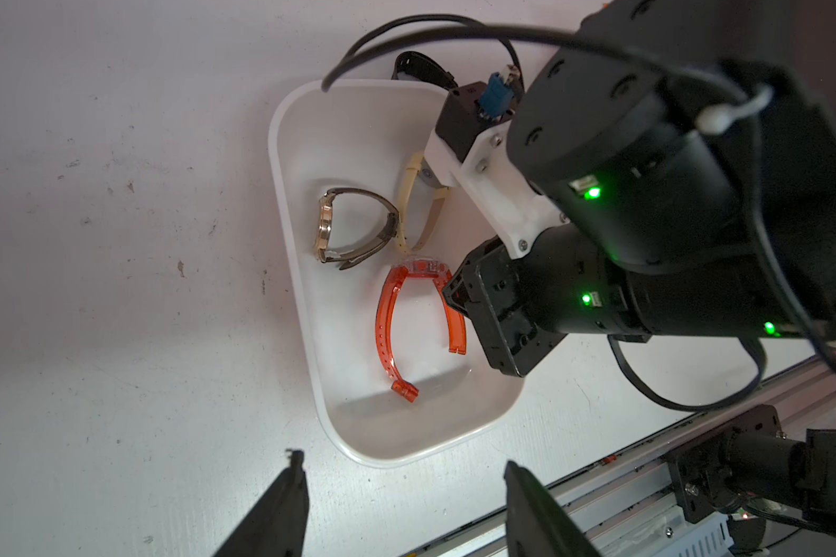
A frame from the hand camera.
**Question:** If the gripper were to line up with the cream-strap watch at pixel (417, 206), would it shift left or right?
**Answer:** right

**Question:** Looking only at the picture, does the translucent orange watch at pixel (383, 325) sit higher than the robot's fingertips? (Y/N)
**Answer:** Y

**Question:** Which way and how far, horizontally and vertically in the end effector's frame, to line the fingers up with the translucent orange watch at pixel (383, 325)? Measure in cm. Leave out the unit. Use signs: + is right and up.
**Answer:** (-1.5, -6.4)

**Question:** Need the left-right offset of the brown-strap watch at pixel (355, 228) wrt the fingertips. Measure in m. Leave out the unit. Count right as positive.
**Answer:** -0.040

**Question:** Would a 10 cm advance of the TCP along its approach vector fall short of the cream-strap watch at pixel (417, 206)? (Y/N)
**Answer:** Y

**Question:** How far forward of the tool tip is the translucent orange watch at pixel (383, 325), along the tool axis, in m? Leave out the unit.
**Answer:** 0.176

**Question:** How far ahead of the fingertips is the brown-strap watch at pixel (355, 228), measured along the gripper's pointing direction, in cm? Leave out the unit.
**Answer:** 22.5

